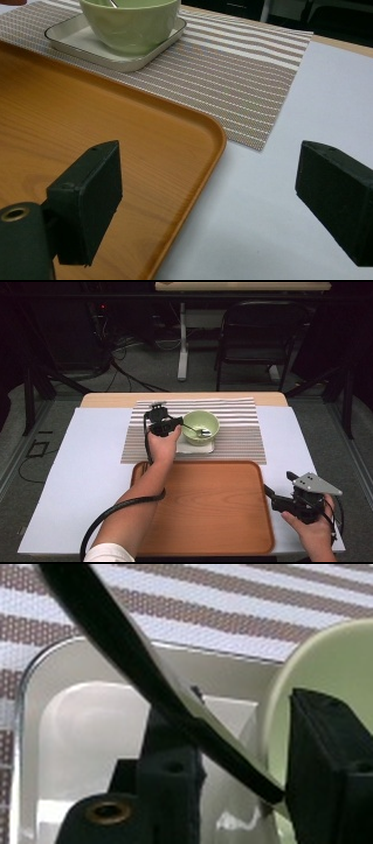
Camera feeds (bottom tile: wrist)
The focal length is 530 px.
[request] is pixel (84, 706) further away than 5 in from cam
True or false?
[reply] true
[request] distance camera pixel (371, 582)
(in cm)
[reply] 28.9 cm
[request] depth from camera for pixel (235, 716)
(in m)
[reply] 0.199 m
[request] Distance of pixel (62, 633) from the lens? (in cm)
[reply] 19.1 cm
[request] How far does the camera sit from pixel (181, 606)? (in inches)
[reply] 8.7 in
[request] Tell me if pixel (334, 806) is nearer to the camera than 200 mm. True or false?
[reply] true
